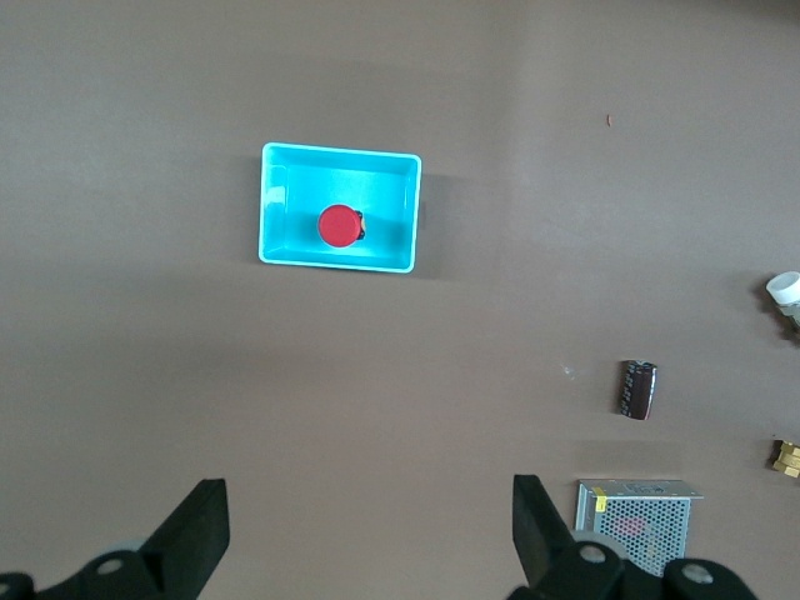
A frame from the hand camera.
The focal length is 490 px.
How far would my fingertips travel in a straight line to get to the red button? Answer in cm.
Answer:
~30.5 cm.
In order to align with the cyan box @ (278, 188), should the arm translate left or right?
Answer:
Left.
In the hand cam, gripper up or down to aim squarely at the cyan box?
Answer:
Up.
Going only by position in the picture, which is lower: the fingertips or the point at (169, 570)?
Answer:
The point at (169, 570).
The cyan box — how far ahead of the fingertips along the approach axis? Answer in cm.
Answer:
~32.9 cm.
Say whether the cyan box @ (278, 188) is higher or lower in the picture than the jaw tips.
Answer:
Higher.
